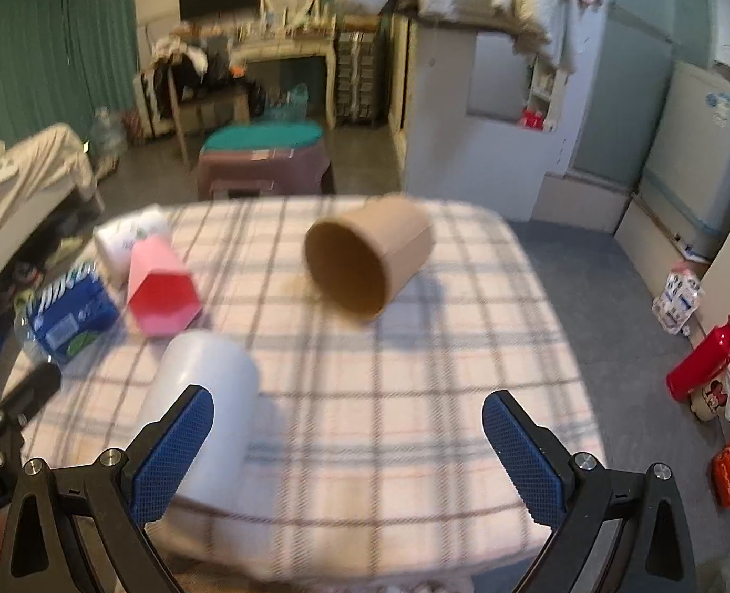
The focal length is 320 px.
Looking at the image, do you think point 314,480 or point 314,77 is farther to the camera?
point 314,77

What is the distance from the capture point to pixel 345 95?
6.354 feet

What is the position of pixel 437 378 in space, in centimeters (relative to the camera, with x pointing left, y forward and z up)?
(-5.6, 23.9, -6.2)

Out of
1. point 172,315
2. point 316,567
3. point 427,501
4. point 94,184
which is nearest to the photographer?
point 316,567

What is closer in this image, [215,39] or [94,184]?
[94,184]

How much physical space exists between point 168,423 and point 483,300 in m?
0.279

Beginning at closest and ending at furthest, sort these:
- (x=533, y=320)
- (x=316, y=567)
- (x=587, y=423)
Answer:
(x=316, y=567), (x=587, y=423), (x=533, y=320)

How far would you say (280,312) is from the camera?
27.7cm

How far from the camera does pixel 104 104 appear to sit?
2070 mm

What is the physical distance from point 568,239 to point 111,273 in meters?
1.631

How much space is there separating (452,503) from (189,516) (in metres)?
0.172

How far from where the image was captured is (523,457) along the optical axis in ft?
0.248

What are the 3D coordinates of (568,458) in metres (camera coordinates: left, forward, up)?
(-0.054, 0.065, -0.042)

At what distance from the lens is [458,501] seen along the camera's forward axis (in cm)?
17.3

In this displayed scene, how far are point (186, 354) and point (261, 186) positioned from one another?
60.1cm

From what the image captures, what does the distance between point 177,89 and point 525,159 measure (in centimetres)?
176.3

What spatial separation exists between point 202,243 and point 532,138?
125.6 centimetres

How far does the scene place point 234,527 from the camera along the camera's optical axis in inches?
5.99

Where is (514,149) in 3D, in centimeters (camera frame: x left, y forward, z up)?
(-60.6, 110.5, 58.5)

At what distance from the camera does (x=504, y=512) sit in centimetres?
16.5

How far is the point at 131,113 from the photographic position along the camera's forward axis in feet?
6.329

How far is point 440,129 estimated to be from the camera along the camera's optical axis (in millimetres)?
1071

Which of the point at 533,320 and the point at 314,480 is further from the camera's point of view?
the point at 533,320
